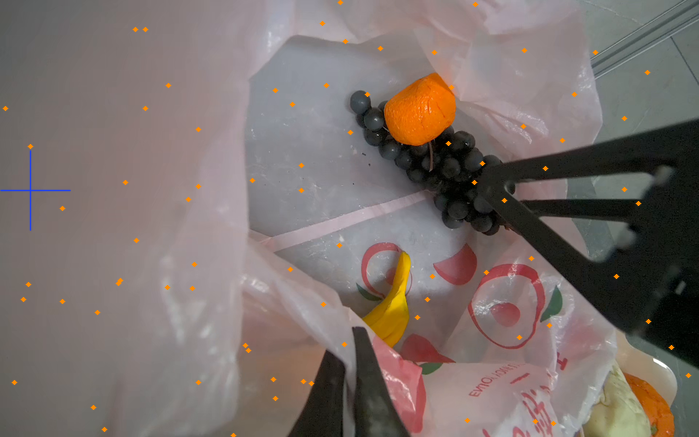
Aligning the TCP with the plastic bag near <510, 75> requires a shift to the right.
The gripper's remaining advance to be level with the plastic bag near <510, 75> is 137 millimetres.
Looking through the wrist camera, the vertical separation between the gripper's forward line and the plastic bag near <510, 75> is 91 millimetres up.
